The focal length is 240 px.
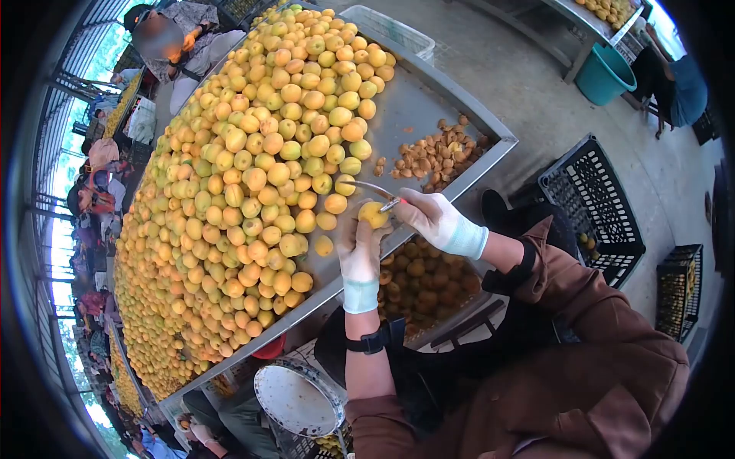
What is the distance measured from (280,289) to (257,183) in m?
0.215

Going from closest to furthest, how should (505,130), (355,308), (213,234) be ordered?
(355,308)
(505,130)
(213,234)

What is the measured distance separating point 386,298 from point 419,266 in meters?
0.130

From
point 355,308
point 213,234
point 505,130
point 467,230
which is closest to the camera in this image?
point 467,230

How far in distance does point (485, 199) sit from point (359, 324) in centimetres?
64.5

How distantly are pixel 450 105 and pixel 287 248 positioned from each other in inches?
17.87

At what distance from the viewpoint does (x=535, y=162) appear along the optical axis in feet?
2.460

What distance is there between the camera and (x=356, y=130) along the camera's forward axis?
43.4cm

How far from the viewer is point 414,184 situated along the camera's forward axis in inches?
18.04

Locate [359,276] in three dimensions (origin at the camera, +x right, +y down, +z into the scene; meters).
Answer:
(-0.019, 0.082, 0.327)

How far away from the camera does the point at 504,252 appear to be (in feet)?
0.947

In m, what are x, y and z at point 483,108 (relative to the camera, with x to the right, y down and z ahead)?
(0.219, -0.218, 0.392)

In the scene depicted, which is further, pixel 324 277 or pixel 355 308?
pixel 324 277

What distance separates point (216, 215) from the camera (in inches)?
16.09

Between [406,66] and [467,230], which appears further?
[406,66]

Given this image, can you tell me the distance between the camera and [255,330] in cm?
44.2

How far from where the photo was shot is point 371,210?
0.327 meters

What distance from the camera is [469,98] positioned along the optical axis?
40.1 cm

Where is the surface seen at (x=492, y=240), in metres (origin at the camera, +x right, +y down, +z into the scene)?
(0.169, 0.032, 0.299)

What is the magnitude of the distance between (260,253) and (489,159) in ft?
1.518

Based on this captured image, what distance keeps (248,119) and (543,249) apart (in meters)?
0.580

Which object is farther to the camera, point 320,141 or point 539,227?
point 320,141

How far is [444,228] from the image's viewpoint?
0.294m
